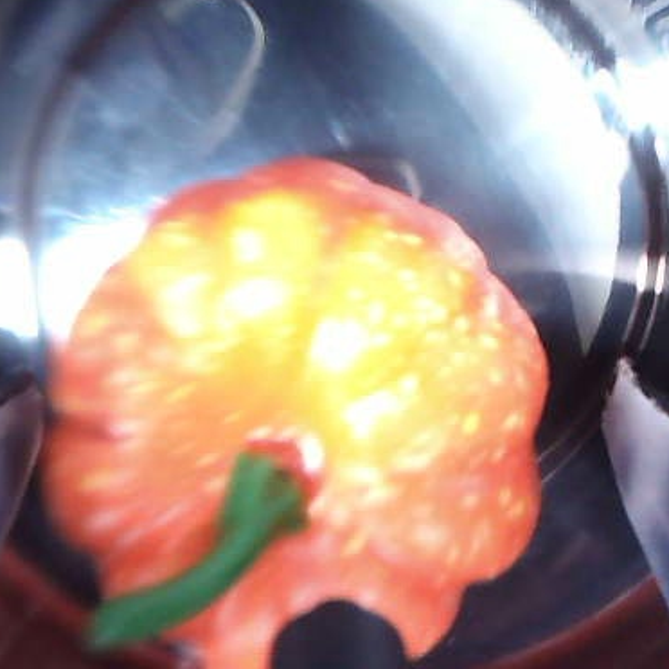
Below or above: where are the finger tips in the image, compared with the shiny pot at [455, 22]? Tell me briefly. In the image, the finger tips are below the shiny pot at [455, 22].
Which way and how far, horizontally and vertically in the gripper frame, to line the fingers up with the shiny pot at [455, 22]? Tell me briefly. Go 2.3cm right and 5.6cm up.
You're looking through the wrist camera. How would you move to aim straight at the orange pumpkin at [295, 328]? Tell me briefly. Slide 0.4cm left and 2.5cm up.
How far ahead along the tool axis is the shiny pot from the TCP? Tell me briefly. Approximately 3.1cm.
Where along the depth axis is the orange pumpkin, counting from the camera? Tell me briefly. Estimated at 10.2cm.
